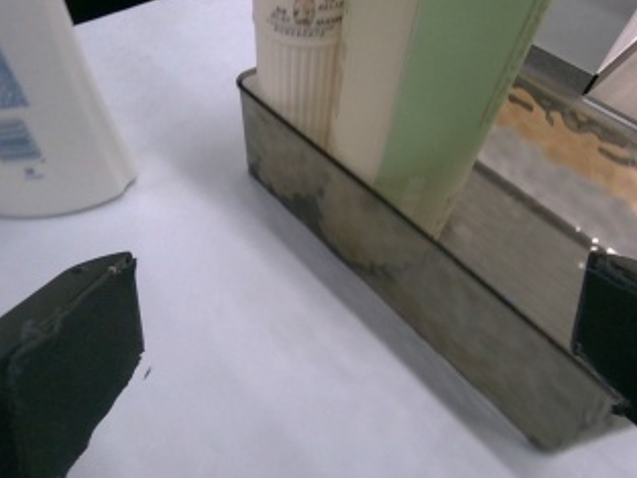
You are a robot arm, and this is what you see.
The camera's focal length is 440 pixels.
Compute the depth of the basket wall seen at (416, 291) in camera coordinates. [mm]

229 mm

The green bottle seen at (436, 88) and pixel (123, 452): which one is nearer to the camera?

the green bottle seen at (436, 88)

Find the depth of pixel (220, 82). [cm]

38.3 cm

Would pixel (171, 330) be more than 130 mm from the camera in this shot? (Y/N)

Y

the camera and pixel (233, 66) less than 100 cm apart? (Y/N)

Y

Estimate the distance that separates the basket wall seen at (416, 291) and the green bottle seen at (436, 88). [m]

0.104 m

